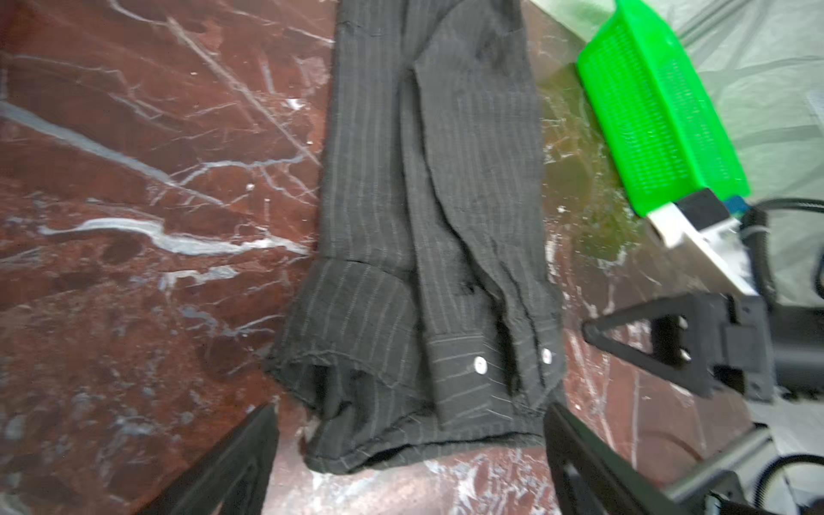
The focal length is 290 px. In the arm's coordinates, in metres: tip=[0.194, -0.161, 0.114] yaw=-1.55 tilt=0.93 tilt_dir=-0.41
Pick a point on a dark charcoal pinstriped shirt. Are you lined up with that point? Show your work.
Dark charcoal pinstriped shirt: at (419, 349)
Going straight down, the gripper lands at: (327, 398)
Error right in the picture ≈ 0.060 m
Error up in the picture ≈ 0.028 m
Picture right, in the arm's axes = (cos(yaw), sin(yaw)) = (cos(-1.55), sin(-1.55)) = (0.021, -1.000)
Picture up, in the arm's axes = (-sin(yaw), cos(yaw)) = (1.000, 0.021)
Move = error right * picture right + error up * picture up = 0.060 * (0.021, -1.000) + 0.028 * (1.000, 0.021) = (0.029, -0.059) m
New position = tip + move = (0.194, -0.161) + (0.029, -0.059) = (0.223, -0.220) m
Length of the move = sqrt(0.029^2 + (-0.059)^2) = 0.066 m
Lined up (within 0.02 m)? 0.066 >= 0.02, so no
